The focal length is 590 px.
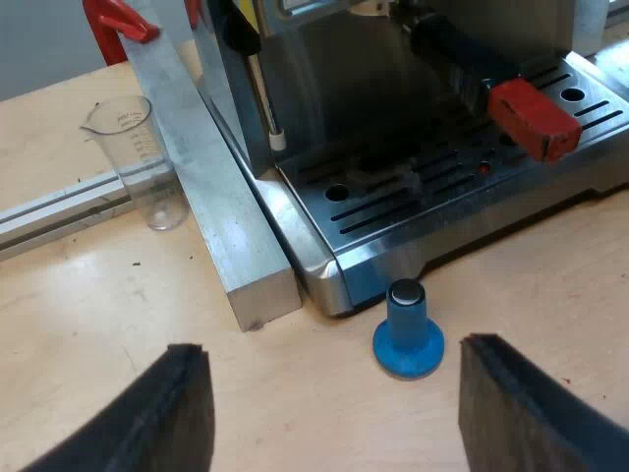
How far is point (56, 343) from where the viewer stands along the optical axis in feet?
1.568

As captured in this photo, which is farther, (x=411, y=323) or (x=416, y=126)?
(x=416, y=126)

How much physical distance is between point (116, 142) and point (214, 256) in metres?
0.120

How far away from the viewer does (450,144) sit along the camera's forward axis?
48.4 cm

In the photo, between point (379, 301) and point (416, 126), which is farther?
point (416, 126)

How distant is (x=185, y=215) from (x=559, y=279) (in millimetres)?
323

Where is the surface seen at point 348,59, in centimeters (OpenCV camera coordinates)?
(2.0, -14.7, 45.8)

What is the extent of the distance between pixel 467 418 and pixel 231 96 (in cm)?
38.1

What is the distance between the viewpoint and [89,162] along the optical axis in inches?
24.63

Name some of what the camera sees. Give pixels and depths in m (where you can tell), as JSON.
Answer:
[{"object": "metal beam", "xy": [211, 187], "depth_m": 0.498}, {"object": "blue tamper", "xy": [407, 329], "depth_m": 0.388}, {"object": "clear measuring glass", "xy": [143, 162]}, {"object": "slotted drip tray", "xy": [413, 197], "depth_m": 0.451}]

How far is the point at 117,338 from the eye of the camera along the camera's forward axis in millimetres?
472

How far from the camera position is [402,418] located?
1.302 ft

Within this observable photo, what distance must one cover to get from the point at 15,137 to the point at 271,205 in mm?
378

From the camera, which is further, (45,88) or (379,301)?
(45,88)

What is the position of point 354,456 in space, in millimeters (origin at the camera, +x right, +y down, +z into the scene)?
(21, 132, 385)

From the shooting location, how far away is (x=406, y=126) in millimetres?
506

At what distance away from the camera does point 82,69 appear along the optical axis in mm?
1106

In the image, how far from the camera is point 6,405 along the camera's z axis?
1.464 feet
